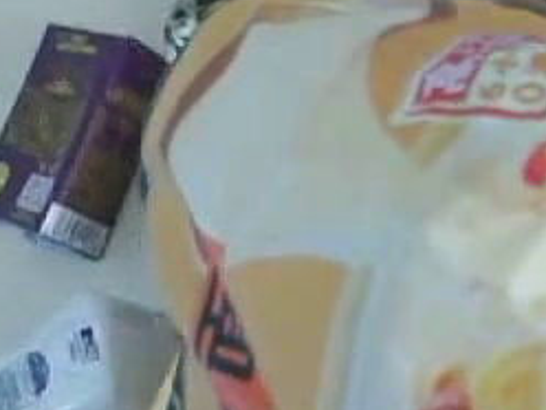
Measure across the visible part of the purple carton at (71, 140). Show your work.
True span ≈ 9.1 cm
Edge pixels: (33, 236), (113, 36)
Span in the image = √((113 - 33)² + (236 - 36)²) = 215 px
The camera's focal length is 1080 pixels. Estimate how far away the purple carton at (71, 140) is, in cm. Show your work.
Depth = focal length · true span / span in the image = 1080 · 9.1 / 215 = 45.7 cm
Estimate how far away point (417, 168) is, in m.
0.101
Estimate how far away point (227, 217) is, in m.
0.115
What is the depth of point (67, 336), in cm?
38.6
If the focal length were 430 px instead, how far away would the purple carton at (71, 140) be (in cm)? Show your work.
Depth = focal length · true span / span in the image = 430 · 9.1 / 215 = 18.2 cm
